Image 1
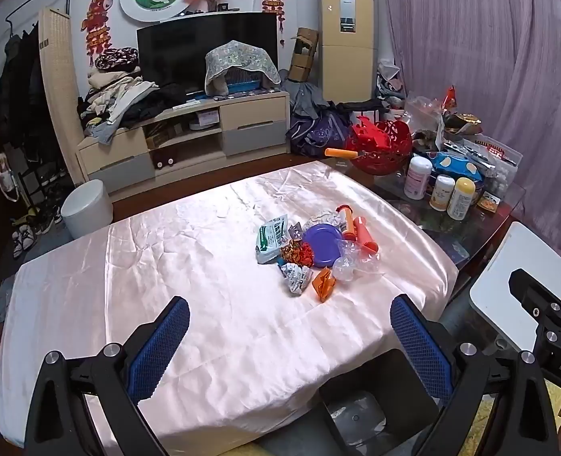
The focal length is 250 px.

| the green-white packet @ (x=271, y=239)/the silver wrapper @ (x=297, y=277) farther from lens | green-white packet |
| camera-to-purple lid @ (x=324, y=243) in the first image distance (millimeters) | 419 |
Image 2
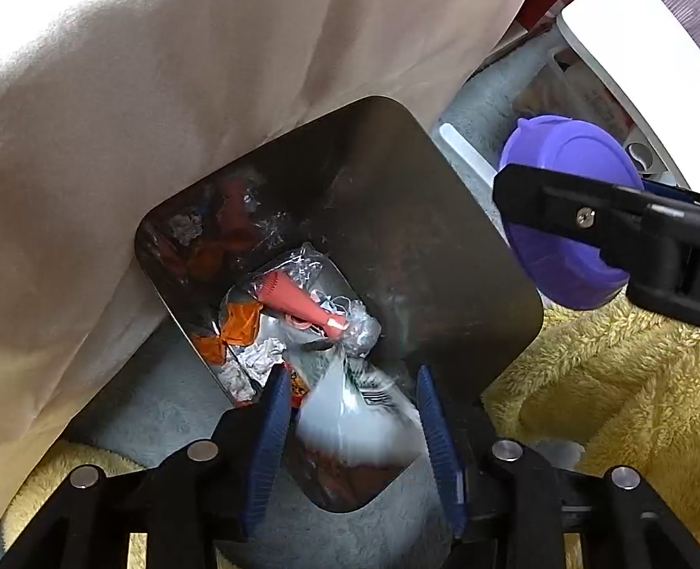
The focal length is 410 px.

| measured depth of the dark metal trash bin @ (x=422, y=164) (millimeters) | 263 |
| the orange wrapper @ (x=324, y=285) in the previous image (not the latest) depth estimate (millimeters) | 369 |
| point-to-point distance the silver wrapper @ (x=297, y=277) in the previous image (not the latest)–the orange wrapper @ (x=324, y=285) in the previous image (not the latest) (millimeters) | 42 |
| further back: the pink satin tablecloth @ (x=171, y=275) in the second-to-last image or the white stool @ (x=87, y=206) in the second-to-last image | white stool |
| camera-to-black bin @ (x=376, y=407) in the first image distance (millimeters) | 505 |
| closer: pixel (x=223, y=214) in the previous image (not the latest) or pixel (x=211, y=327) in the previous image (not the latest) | pixel (x=211, y=327) in the previous image (not the latest) |
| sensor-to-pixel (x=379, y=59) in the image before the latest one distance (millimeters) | 1692 |
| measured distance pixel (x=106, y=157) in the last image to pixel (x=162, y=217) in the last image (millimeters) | 93 |
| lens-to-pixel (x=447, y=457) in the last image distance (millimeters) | 82 |
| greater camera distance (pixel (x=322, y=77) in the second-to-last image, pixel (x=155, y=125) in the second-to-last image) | pixel (x=322, y=77) in the second-to-last image |
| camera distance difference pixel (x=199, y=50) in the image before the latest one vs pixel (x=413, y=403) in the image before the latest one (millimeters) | 1037 |
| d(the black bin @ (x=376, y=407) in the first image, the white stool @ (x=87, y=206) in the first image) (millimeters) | 1462 |
